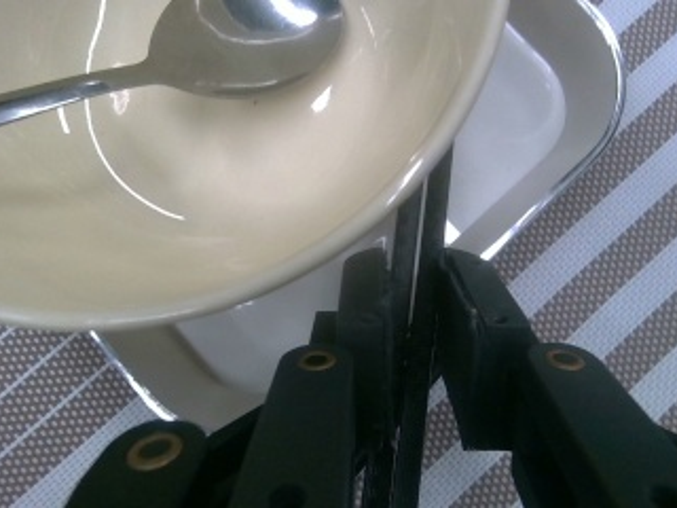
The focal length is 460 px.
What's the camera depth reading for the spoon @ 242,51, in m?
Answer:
0.113
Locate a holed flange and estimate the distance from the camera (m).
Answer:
Not in frame.
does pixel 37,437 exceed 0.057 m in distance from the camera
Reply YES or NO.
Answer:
YES.
